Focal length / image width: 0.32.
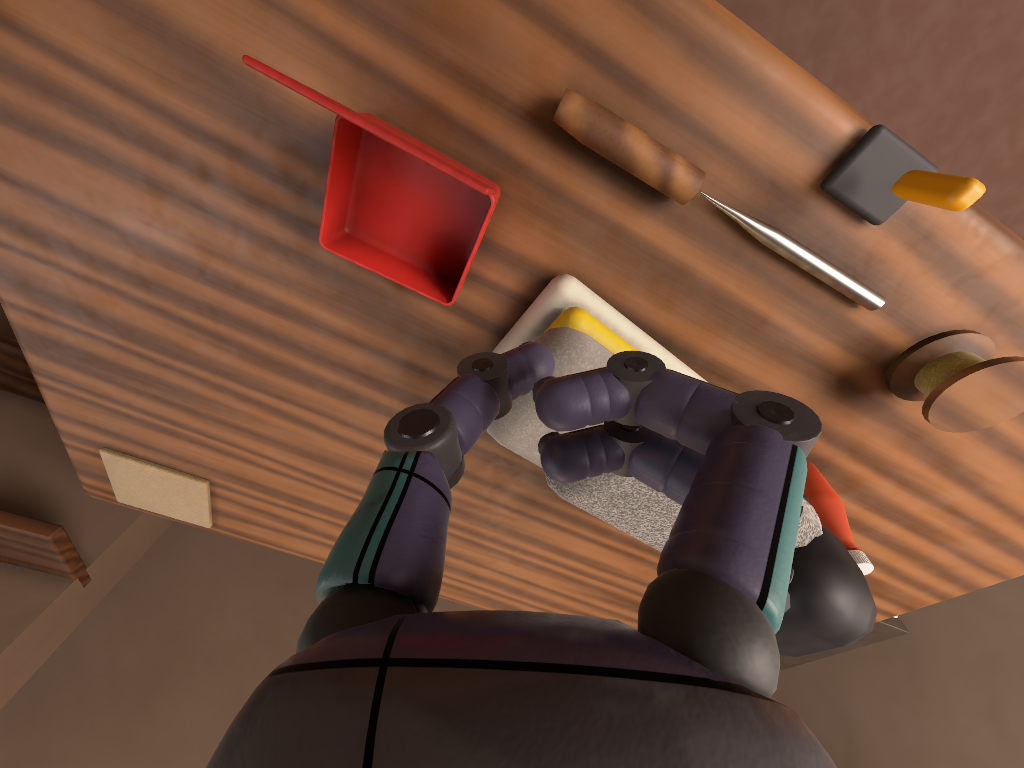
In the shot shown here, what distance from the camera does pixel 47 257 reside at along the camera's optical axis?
16.08 inches

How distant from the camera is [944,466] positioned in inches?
19.24

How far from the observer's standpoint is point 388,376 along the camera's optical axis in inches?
18.58

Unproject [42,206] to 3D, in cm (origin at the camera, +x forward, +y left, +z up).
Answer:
(37.4, 48.6, 18.4)

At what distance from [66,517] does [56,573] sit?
0.515 ft

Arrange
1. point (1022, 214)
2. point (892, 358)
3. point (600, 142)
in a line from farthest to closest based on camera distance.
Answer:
1. point (1022, 214)
2. point (892, 358)
3. point (600, 142)

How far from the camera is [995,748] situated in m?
1.174

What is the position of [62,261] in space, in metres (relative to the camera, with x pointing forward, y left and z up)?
(0.410, 0.511, 0.139)

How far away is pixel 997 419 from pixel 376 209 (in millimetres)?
655

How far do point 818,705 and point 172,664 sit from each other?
2500 mm

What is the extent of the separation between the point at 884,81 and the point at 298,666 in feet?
4.407

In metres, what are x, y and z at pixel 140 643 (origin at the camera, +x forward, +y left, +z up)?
(1.060, 1.091, -0.762)

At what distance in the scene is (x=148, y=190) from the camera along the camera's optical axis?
35.6cm

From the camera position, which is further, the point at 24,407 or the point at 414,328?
the point at 24,407

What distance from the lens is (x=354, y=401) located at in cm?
50.3

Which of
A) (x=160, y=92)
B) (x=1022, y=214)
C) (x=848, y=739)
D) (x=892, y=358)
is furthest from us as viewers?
(x=848, y=739)

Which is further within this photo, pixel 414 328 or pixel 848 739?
pixel 848 739

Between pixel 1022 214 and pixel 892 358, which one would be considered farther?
pixel 1022 214

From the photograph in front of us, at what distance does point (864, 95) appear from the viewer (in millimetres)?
820

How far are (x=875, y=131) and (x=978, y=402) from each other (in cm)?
29.0

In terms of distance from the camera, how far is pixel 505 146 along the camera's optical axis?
1.019ft

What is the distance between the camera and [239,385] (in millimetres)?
503

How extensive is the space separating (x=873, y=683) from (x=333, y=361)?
2356 millimetres
